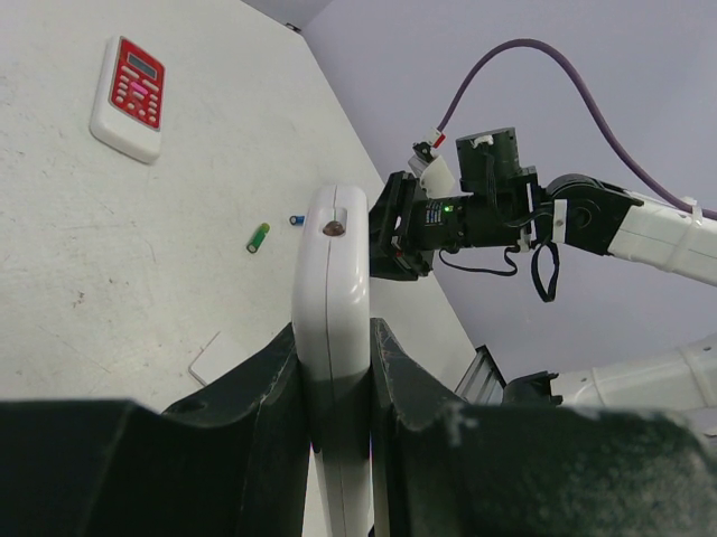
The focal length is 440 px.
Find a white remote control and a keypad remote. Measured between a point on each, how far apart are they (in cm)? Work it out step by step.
White remote control: pixel (333, 257), depth ~ 9.7 cm
Keypad remote: pixel (129, 94), depth ~ 37.0 cm
Difference in the image plane ~ 23.9 cm
Depth difference = 37.0 - 9.7 = 27.3 cm
Total distance = sqrt(difference in the image plane**2 + depth difference**2) = sqrt(23.9**2 + 27.3**2) = 36.3 cm
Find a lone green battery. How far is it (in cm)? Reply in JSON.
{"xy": [259, 237], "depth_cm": 43.7}
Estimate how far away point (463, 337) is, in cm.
80.2
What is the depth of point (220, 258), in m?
0.391
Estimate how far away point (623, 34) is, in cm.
66.3
